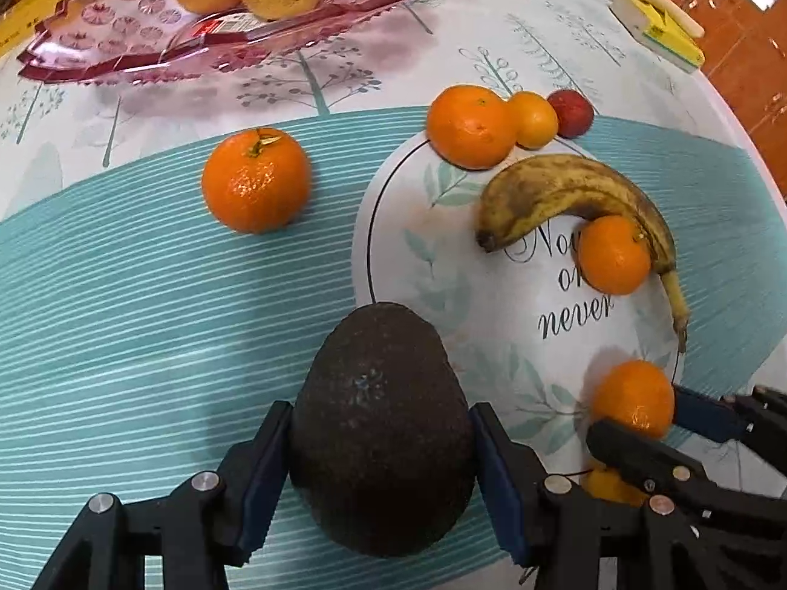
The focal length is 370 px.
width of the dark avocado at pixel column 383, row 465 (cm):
5
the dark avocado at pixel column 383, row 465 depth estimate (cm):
8
